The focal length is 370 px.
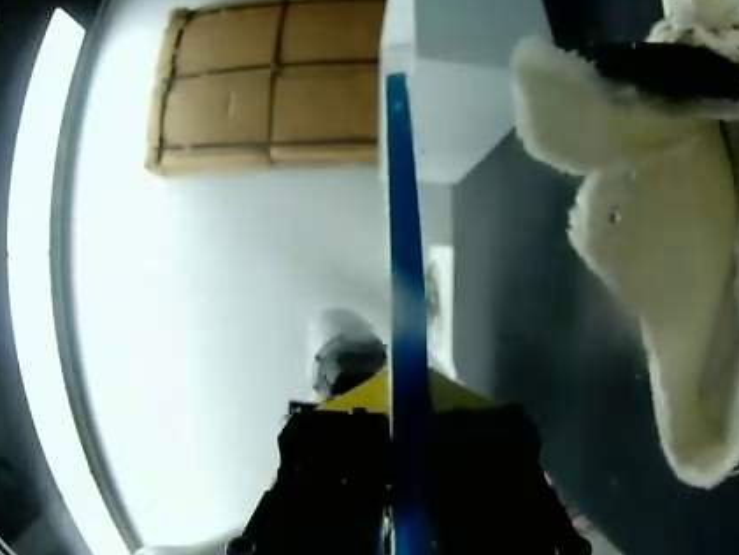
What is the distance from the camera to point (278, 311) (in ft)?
4.954

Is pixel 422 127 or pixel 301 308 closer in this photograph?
pixel 422 127

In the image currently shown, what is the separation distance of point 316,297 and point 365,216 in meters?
0.383

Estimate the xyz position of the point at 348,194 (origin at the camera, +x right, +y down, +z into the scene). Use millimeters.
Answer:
(-88, -334, 1474)

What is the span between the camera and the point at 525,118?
10.4cm

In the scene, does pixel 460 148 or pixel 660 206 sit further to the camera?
pixel 460 148

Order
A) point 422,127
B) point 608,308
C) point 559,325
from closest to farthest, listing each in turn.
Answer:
point 608,308 → point 559,325 → point 422,127

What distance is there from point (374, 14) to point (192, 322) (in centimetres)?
154.1

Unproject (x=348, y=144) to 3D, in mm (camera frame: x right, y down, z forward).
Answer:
(-87, -501, 1356)

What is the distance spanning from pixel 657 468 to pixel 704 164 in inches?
7.72

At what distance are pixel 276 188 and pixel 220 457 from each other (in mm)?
1276

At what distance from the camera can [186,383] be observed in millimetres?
1522

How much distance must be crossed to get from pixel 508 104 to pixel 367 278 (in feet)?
3.919

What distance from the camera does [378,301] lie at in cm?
151.7

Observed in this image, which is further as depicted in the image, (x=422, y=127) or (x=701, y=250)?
(x=422, y=127)

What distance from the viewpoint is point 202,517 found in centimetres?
155.8

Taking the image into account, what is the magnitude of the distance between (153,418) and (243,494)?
1.851 ft

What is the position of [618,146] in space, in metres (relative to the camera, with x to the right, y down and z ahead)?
(0.084, -0.043, 0.100)

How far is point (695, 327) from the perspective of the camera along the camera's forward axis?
11.5cm

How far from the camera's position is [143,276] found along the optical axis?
1.487m

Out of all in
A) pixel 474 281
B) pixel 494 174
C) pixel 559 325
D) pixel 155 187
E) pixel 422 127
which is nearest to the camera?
pixel 559 325

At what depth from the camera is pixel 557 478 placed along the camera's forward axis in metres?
0.302

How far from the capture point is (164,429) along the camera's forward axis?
1.527 meters
